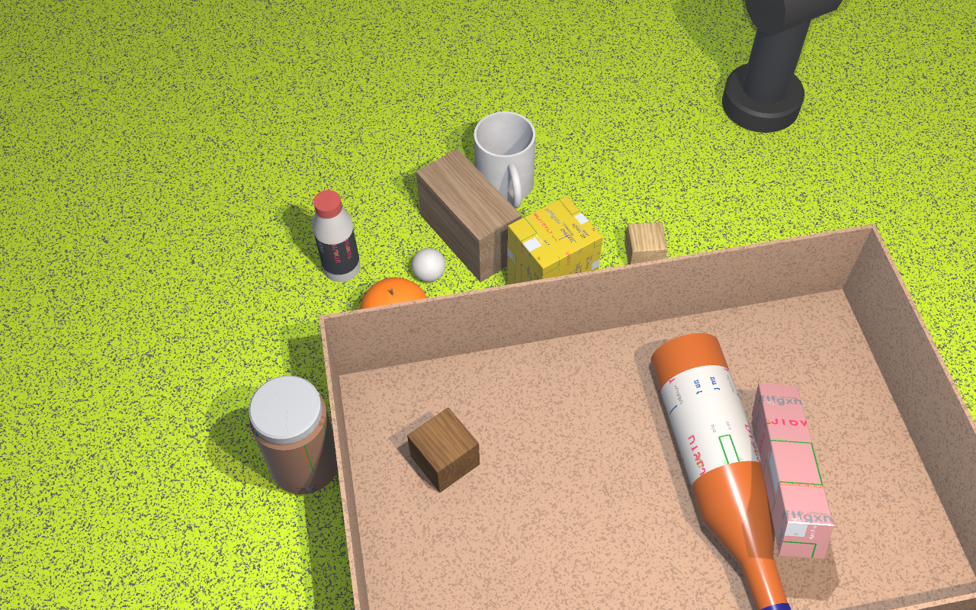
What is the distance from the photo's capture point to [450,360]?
45.87 inches

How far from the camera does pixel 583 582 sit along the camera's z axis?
102.4cm

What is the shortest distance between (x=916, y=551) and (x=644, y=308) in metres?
0.373

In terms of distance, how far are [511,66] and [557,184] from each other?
217 millimetres

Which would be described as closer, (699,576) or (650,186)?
(699,576)

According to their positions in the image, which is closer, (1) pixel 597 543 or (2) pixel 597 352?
(1) pixel 597 543

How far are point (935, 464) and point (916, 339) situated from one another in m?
0.130

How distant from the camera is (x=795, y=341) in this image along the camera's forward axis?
3.850 feet

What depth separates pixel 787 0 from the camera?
117.6 cm

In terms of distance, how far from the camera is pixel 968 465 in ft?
3.282

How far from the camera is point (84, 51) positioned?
145.0 centimetres

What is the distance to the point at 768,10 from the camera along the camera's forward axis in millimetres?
1206

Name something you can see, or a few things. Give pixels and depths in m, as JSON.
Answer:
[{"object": "cube", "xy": [645, 242], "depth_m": 1.205}, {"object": "ball", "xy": [428, 264], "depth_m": 1.197}]

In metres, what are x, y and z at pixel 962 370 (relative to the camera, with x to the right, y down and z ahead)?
(0.528, 0.073, 1.154)

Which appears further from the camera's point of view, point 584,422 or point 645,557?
point 584,422

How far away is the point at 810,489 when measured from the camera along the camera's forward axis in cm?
93.5

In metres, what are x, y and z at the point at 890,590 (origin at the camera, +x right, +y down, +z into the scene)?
(0.395, 0.280, 1.016)

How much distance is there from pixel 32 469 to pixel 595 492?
0.596 meters
